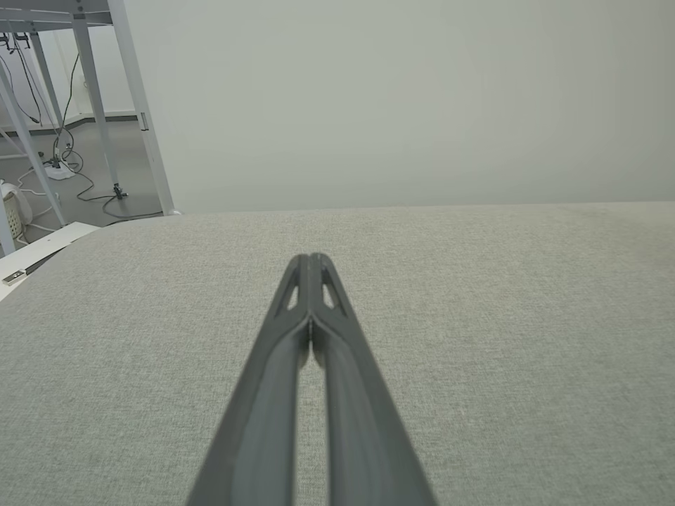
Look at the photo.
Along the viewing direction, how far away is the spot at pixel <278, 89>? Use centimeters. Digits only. 55.5
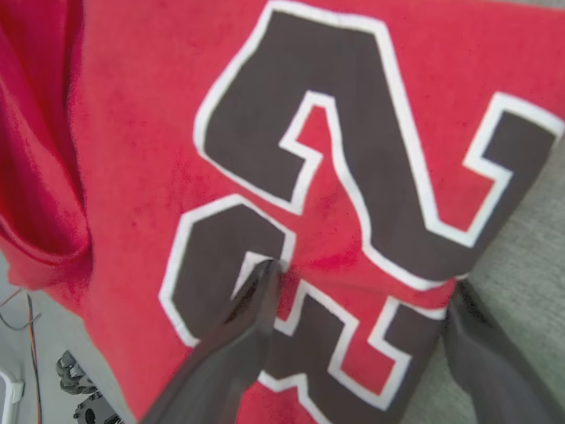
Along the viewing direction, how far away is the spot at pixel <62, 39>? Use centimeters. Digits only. 17.4
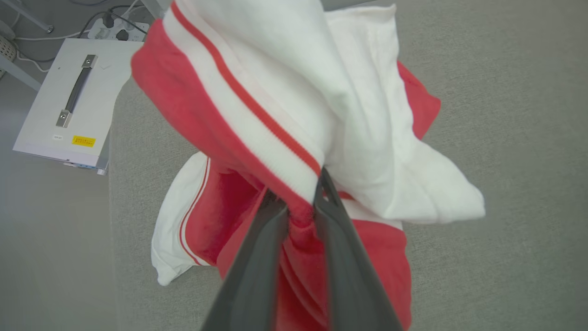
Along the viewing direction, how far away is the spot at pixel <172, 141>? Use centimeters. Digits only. 25.3
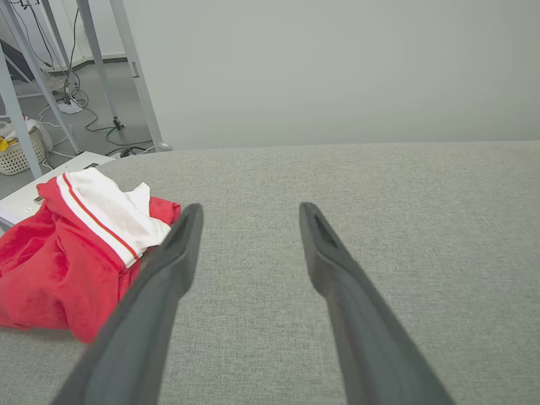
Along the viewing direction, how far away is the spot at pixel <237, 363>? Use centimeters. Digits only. 18.9
